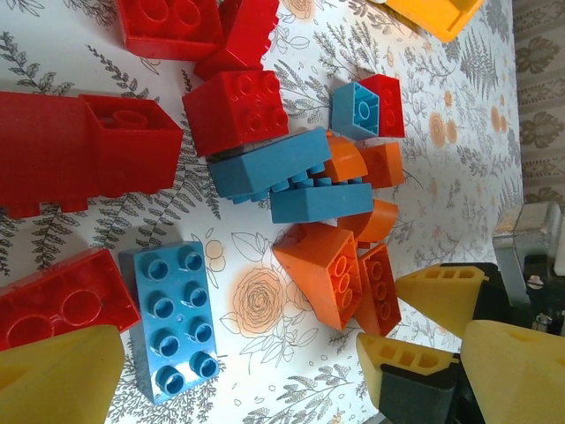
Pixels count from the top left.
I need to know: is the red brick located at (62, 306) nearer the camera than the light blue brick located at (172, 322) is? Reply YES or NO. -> YES
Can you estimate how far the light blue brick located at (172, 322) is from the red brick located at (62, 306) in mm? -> 43
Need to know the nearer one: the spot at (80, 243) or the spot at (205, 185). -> spot at (80, 243)
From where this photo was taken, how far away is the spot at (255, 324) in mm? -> 199
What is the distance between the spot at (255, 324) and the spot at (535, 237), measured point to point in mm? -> 147
